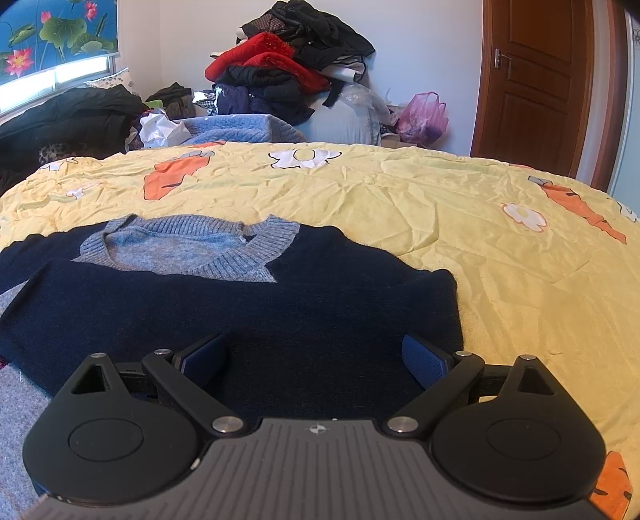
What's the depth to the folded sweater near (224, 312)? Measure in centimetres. 15.8
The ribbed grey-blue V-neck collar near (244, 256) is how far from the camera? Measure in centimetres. 20.6
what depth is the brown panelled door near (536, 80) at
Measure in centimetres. 129.5
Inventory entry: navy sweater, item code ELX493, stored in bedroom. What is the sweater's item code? ELX493
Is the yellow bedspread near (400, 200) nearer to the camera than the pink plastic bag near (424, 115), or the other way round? yellow bedspread
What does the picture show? A black gripper faces a dark navy sweater with a grey-blue collar lying on a yellow bedsheet, with piled clothes and a brown door behind.
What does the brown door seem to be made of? Wood
